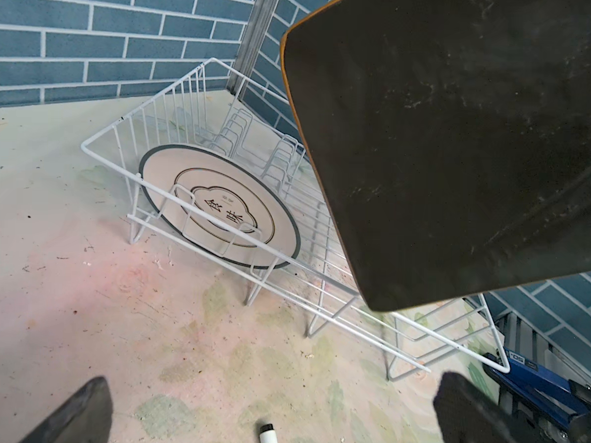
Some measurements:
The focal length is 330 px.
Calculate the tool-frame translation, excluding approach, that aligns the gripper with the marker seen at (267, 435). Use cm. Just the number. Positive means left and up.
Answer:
0.2, -21.9
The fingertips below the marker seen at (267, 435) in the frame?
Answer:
no
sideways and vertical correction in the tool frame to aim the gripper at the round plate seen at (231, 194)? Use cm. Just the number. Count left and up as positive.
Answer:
3.8, -6.2
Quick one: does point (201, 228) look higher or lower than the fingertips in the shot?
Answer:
higher
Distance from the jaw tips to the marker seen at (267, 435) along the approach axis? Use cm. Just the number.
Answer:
11.3
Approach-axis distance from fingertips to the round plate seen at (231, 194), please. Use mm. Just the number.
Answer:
240
